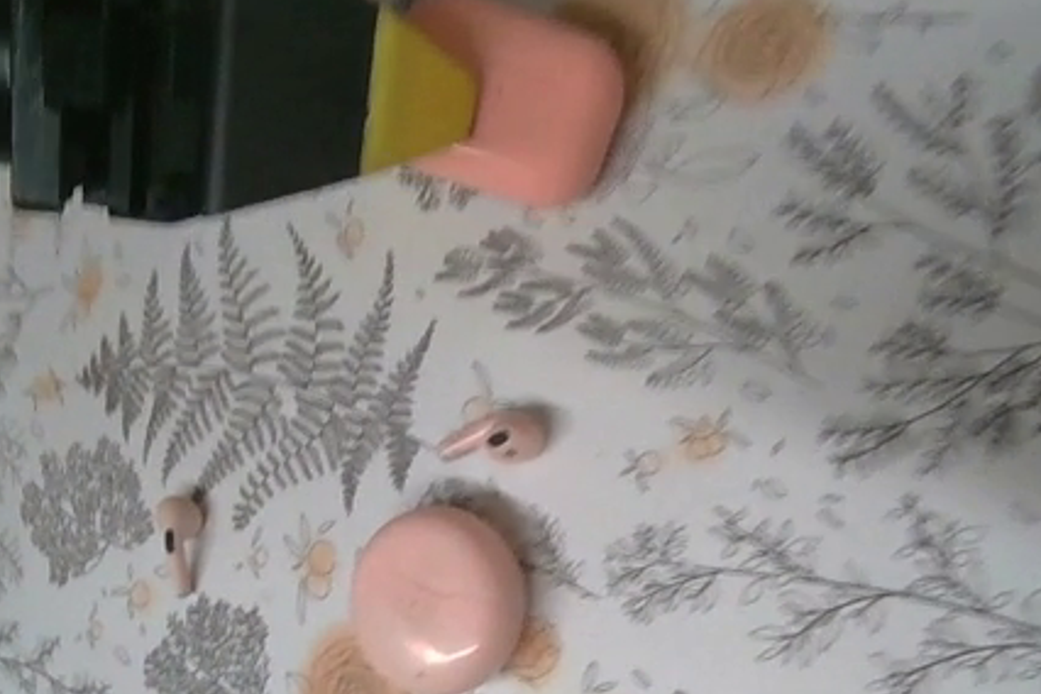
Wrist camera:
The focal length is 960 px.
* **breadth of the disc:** 49 millimetres
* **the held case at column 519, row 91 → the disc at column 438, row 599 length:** 129 millimetres
